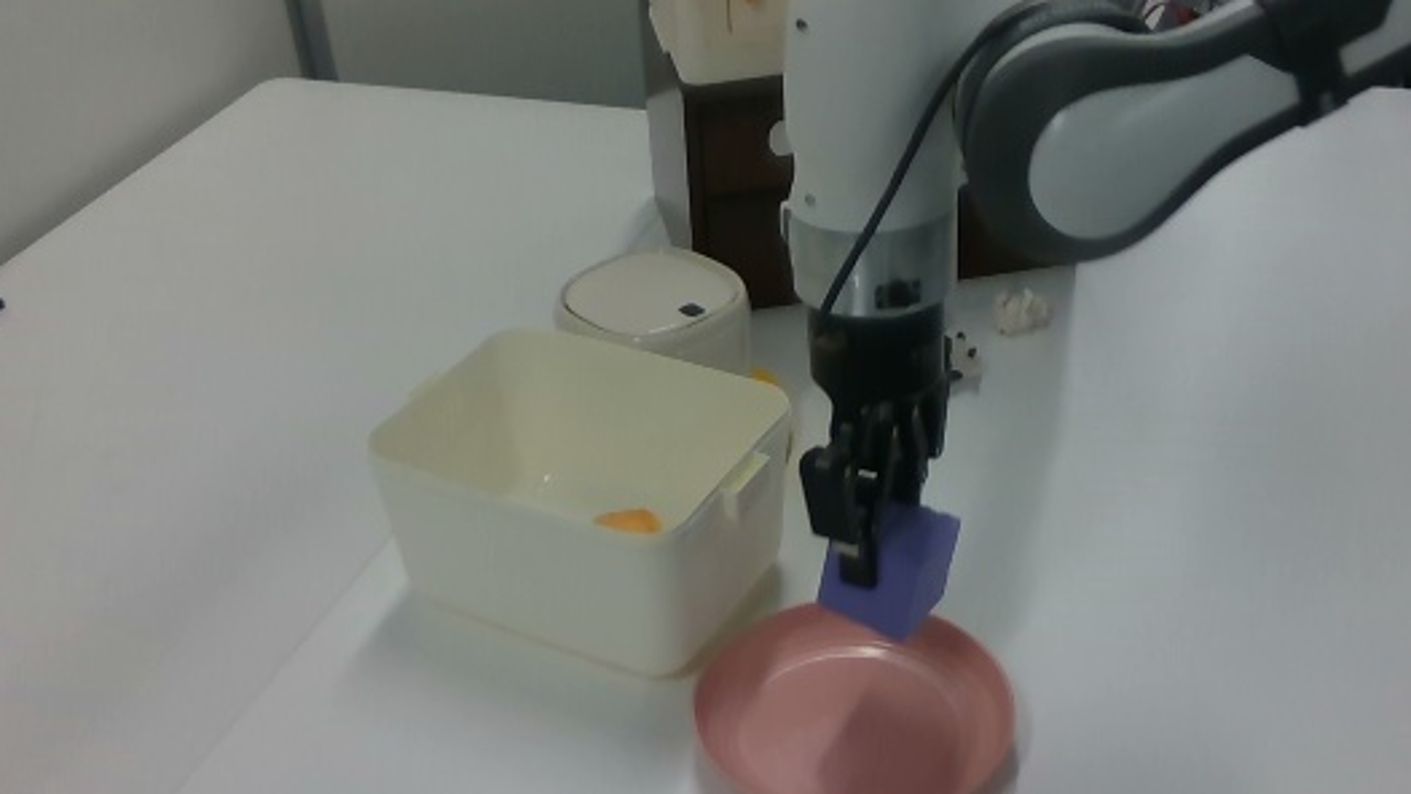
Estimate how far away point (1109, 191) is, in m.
0.723
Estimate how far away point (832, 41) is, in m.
0.782
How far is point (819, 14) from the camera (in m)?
0.781
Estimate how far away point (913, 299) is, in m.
0.848
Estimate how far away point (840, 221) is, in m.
0.826
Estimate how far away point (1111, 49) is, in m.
0.719
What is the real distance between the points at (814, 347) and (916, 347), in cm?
5.7
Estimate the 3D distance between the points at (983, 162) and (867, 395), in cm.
17.4
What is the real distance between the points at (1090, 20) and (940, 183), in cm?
11.1
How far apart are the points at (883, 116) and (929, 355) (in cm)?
14.4
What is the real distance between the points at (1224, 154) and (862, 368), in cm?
22.1
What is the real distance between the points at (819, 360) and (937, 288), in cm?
7.8
